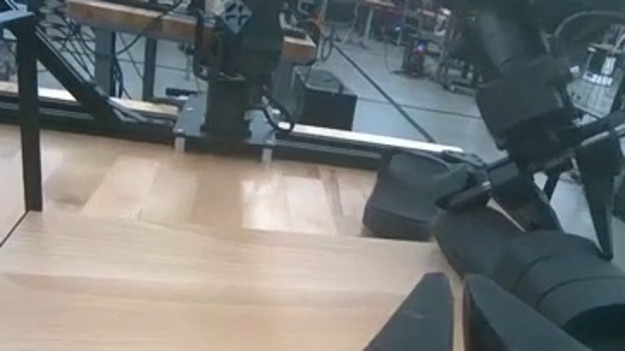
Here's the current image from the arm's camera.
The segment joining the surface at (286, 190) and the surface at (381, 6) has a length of 389.0 cm.
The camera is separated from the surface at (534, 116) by 37.2 cm.
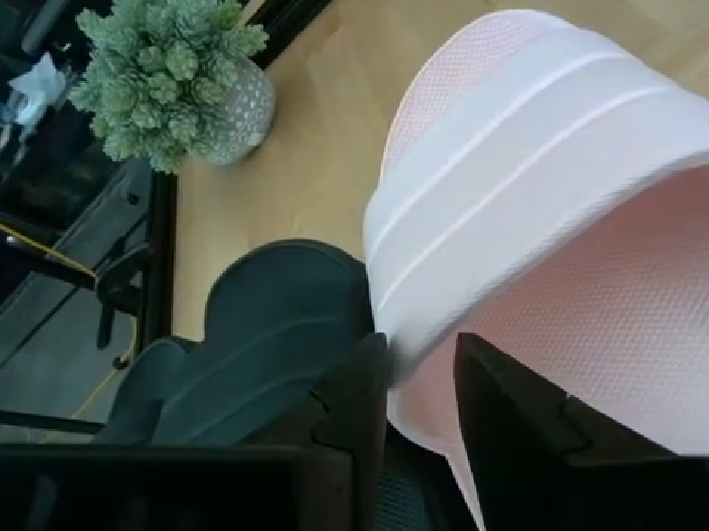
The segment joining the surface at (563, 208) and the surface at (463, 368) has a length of 3.6 cm.
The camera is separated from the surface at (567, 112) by 9.8 cm.
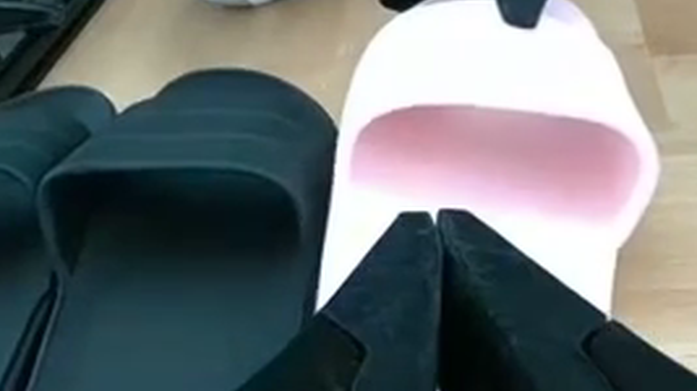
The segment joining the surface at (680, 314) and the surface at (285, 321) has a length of 13.3 cm.
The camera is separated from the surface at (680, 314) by 29.0 cm.
